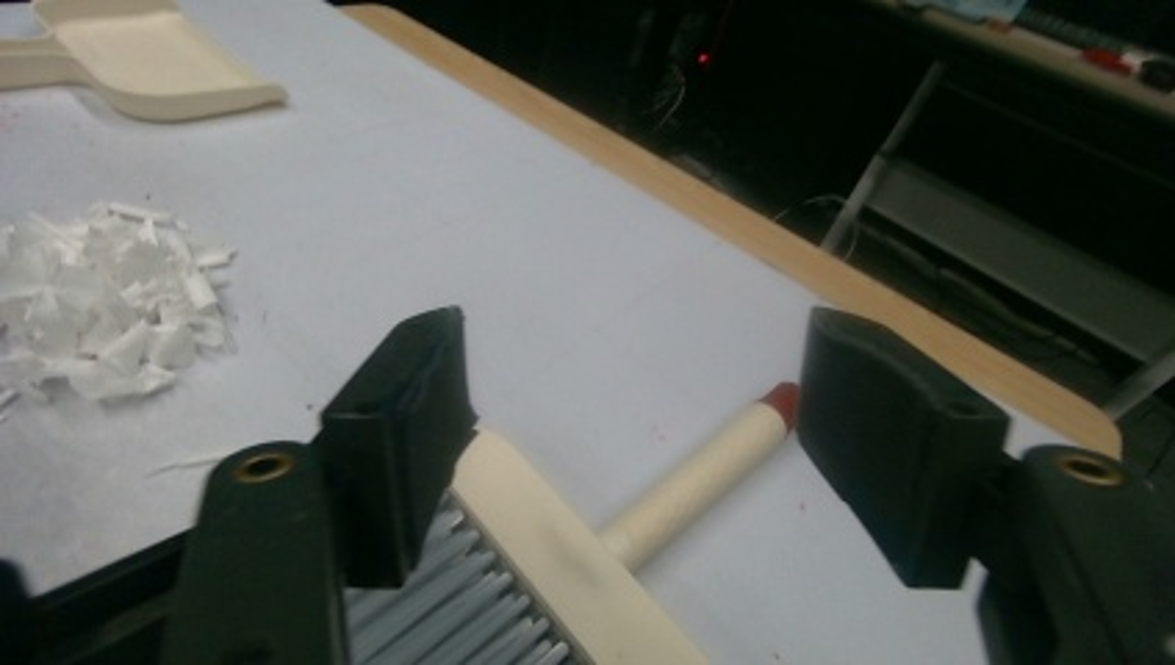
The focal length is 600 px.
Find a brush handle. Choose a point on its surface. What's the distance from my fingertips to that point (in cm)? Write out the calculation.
Where the fingertips would meet: at (633, 378), depth ≈ 11.2 cm
Brush handle: at (752, 436), depth ≈ 27.9 cm
Ahead = object depth − fingertip depth = 27.9 − 11.2 = 16.7 cm
Right of the fingertips ≈ 6.9 cm
Down from the fingertips ≈ 3.9 cm
Distance = √(ahead² + right² + down²) = √(16.7² + 6.9² + 3.9²) = 18.5 cm
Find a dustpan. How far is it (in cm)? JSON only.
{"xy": [123, 48], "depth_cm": 43.1}
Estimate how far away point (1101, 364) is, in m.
1.37
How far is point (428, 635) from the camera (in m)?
0.19
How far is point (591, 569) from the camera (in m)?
0.20
